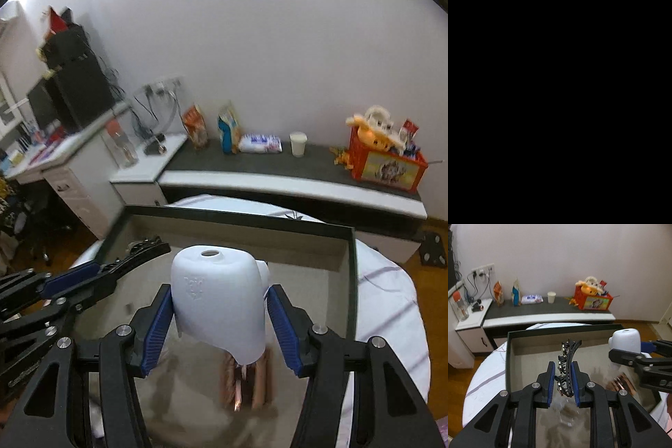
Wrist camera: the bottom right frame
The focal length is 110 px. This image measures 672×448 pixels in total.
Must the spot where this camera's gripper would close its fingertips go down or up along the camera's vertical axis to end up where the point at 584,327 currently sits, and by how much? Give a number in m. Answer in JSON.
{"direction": "up", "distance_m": 0.055}

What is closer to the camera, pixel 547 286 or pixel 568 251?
pixel 568 251

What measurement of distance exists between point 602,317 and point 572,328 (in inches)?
30.70

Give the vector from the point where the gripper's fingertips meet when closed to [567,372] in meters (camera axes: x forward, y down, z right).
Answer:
(-0.017, 0.003, 0.006)

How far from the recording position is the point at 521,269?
746 mm

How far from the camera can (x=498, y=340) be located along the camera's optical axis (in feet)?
2.65

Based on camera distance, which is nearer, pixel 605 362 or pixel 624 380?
pixel 624 380

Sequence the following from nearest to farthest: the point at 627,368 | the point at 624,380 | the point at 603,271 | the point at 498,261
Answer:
1. the point at 624,380
2. the point at 627,368
3. the point at 498,261
4. the point at 603,271

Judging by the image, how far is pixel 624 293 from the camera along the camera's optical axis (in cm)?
113.5

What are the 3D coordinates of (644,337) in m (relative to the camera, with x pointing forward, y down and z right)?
(1.480, 0.015, 1.536)

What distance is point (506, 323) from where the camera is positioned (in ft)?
2.33

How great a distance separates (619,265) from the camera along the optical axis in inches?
32.64

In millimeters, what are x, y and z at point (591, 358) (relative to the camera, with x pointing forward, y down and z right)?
(237, 52, 73)

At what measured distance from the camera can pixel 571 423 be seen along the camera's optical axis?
0.14m

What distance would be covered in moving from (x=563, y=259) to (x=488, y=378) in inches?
38.09

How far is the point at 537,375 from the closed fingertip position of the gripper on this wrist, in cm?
9.1

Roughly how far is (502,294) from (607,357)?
37.08 inches

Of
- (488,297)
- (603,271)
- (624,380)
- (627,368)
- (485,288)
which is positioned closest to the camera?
(624,380)

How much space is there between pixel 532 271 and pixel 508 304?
36.9 centimetres

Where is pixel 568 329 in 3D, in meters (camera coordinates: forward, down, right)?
(0.221, -0.015, 0.017)

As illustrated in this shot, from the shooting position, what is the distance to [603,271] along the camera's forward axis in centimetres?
88.5

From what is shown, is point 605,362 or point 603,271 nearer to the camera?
point 605,362

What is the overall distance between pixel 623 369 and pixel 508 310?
2.885 feet

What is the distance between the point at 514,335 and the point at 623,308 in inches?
63.14

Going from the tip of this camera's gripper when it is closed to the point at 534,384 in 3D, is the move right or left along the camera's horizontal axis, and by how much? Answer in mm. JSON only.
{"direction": "left", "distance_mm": 23}

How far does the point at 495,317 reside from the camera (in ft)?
2.42

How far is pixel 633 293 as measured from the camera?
1146 millimetres
